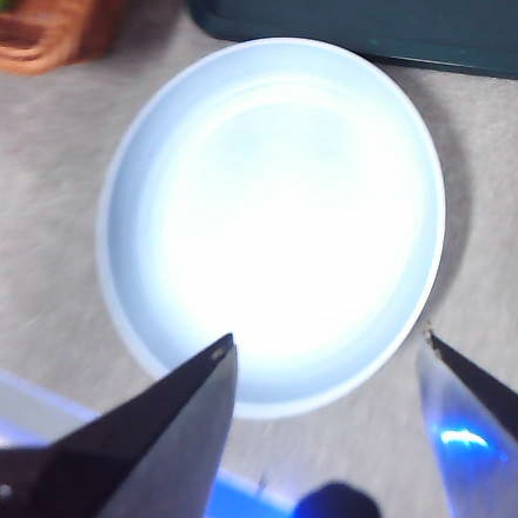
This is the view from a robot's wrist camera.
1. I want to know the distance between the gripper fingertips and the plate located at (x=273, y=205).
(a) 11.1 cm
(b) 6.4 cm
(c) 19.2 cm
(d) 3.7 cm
c
